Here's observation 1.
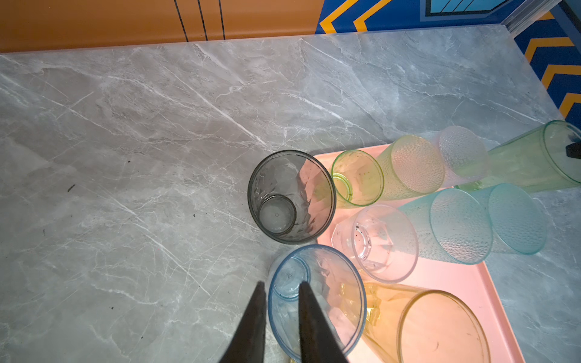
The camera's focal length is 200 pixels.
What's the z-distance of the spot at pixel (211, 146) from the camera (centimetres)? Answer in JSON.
{"result_cm": 33.5}
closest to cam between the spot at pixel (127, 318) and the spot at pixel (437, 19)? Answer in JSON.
{"result": "spot at pixel (127, 318)"}
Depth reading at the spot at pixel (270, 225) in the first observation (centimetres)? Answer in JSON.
{"result_cm": 31.1}
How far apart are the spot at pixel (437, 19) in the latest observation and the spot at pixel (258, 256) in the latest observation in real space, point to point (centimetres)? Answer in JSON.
{"result_cm": 67.8}
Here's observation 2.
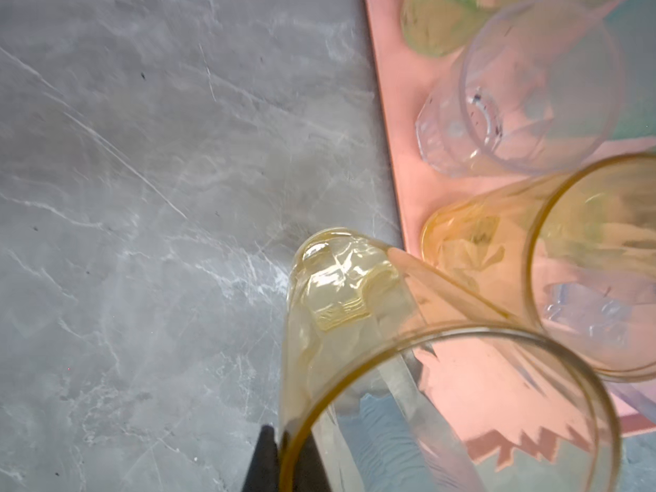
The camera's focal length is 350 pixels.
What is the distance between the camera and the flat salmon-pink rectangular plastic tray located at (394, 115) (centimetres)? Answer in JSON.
{"result_cm": 27.6}
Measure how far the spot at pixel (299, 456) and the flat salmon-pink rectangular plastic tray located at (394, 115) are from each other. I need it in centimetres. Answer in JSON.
{"result_cm": 24.6}
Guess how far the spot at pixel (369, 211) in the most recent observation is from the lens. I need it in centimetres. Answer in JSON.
{"result_cm": 28.1}
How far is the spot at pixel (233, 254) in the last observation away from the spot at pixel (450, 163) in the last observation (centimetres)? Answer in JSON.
{"result_cm": 16.7}
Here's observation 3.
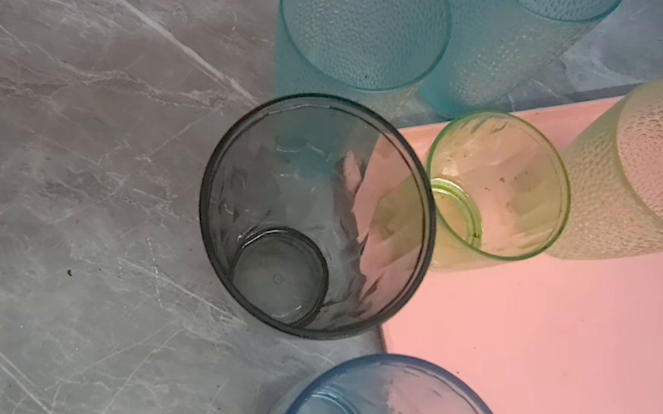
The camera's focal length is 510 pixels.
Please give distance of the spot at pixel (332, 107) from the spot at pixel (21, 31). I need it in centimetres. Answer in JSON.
{"result_cm": 24.8}
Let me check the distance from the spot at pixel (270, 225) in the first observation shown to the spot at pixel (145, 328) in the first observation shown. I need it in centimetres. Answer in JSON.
{"result_cm": 19.7}
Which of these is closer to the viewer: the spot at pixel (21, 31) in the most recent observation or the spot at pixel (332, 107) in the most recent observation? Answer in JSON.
{"result": "spot at pixel (332, 107) in the most recent observation"}
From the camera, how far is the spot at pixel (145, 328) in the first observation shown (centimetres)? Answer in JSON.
{"result_cm": 25.6}
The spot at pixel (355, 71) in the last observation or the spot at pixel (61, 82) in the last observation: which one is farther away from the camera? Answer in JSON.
{"result": "spot at pixel (61, 82) in the last observation"}
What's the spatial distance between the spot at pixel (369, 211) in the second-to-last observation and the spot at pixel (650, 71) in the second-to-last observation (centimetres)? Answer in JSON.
{"result_cm": 16.2}
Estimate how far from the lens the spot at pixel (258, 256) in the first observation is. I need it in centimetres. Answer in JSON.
{"result_cm": 29.9}
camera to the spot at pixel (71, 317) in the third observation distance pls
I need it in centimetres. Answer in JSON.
{"result_cm": 27.4}
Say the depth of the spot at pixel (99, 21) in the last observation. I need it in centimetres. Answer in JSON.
{"result_cm": 32.9}
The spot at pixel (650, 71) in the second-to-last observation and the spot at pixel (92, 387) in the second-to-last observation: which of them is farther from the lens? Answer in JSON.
{"result": "spot at pixel (92, 387) in the second-to-last observation"}
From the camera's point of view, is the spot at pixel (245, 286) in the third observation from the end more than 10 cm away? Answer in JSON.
{"result": true}
